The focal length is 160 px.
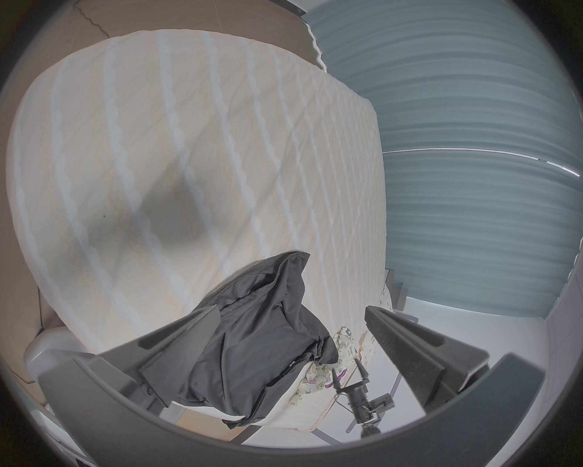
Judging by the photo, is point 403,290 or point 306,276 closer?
point 306,276

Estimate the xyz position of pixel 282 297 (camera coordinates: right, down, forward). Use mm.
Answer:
(-15, 123, 292)

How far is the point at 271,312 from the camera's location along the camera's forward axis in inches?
11.83

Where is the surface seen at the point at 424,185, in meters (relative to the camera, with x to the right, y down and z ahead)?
(1.140, -0.409, 1.063)

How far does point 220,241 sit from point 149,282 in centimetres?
11.2

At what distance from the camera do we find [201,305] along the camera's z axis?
198 millimetres

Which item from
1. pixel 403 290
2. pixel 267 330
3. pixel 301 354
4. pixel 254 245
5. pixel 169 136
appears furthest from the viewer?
pixel 403 290

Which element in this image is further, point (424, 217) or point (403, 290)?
point (403, 290)

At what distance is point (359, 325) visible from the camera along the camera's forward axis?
927mm

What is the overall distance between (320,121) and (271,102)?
179mm

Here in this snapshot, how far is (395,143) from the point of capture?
41.52 inches

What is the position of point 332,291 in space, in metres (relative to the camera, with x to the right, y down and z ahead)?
(0.145, 0.200, 0.517)

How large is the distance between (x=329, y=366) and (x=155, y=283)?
2.115 ft

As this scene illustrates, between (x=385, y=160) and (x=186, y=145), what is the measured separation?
59.26 inches

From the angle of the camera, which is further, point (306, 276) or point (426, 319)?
point (426, 319)

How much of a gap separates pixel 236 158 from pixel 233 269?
0.571ft

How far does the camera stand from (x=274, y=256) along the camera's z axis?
30.2cm

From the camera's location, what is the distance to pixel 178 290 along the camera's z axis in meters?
0.18

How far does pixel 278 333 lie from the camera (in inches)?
13.09

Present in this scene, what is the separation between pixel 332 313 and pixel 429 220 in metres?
1.34

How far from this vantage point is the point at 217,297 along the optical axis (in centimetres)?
21.7

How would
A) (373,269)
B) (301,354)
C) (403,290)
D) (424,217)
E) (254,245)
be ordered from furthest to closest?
1. (403,290)
2. (424,217)
3. (373,269)
4. (301,354)
5. (254,245)

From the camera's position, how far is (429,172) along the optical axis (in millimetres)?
983
